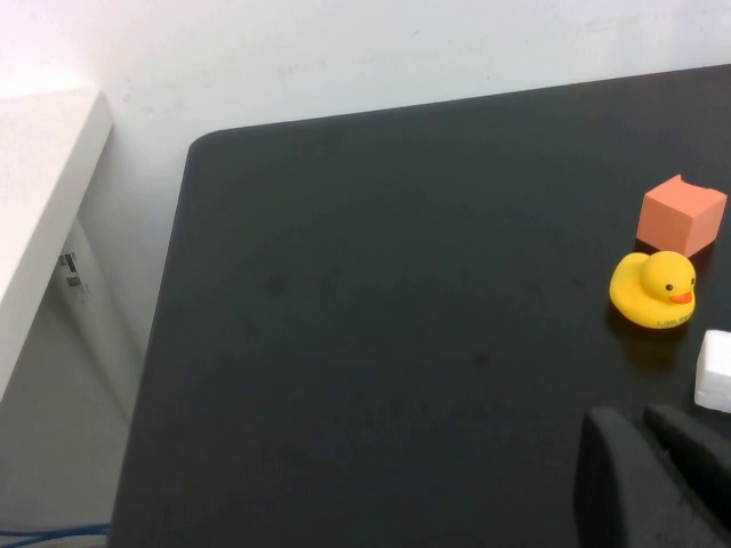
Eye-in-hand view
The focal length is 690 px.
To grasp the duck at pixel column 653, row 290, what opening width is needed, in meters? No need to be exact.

Close to 0.05 meters.

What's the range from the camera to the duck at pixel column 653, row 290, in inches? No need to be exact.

About 17 inches.

